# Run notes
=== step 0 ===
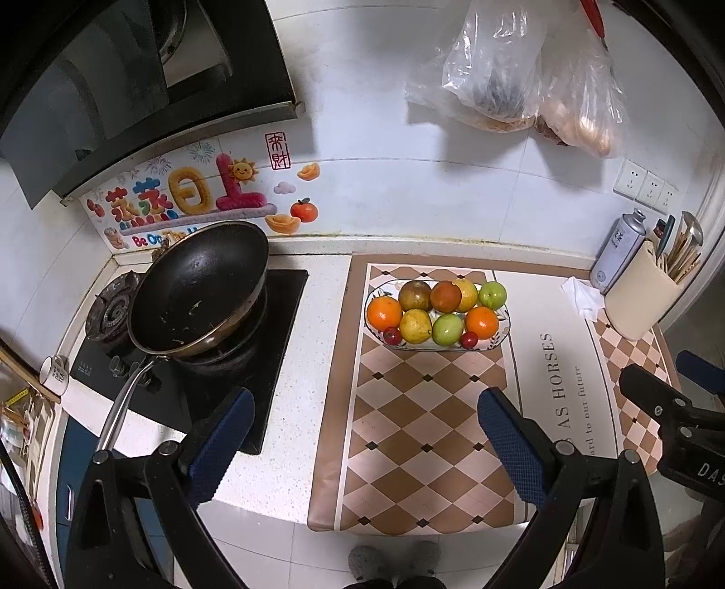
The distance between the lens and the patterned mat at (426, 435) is 15in.
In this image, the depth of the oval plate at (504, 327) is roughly 18in.
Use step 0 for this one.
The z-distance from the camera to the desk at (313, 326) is 20in.
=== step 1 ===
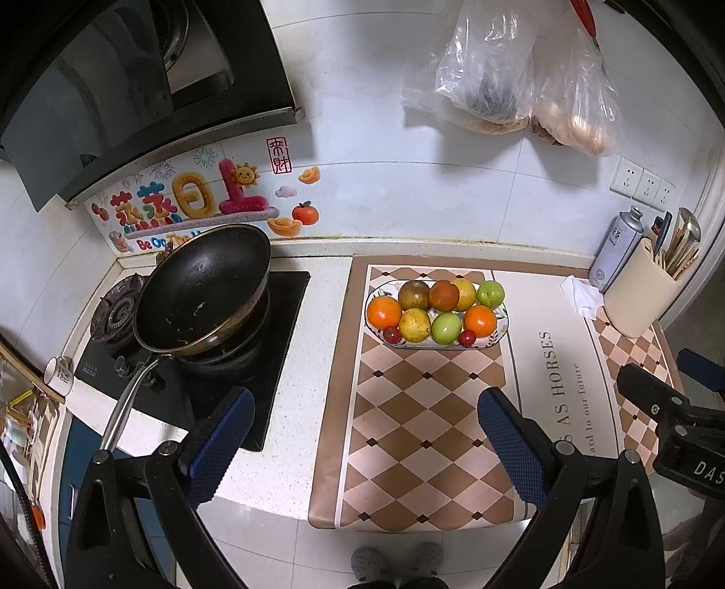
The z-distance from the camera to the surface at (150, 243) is 26in.
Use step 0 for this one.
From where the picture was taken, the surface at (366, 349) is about 19in away.
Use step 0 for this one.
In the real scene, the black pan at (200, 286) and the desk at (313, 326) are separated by 10in, point to point.
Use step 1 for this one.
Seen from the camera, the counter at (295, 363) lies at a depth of 19in.
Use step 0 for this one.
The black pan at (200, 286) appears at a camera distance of 20in.
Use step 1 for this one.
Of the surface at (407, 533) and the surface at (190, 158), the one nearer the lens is the surface at (407, 533).
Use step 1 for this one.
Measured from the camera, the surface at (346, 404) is 17in away.
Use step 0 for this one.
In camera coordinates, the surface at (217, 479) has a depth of 3in.
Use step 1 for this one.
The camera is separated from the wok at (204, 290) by 21in.
